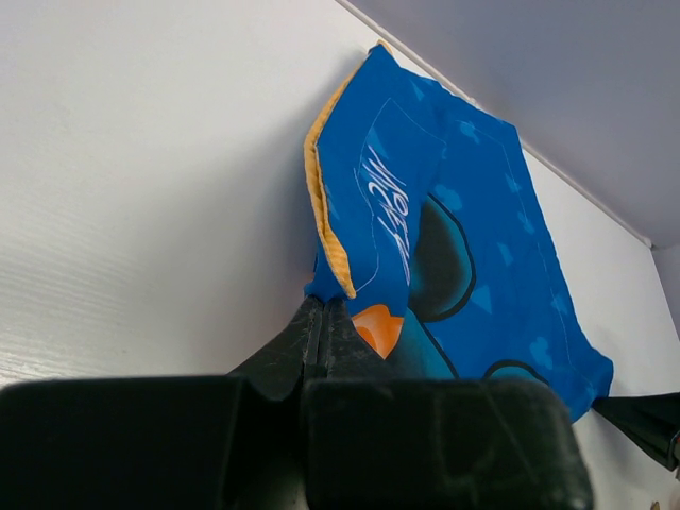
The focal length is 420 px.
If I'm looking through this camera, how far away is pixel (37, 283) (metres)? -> 0.209 m
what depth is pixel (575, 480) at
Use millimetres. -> 30 mm
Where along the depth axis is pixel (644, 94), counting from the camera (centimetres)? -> 56.8 cm
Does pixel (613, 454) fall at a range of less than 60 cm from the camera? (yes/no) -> yes
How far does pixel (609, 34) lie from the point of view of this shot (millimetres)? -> 508 mm
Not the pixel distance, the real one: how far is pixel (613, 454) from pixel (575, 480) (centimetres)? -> 54.1 cm
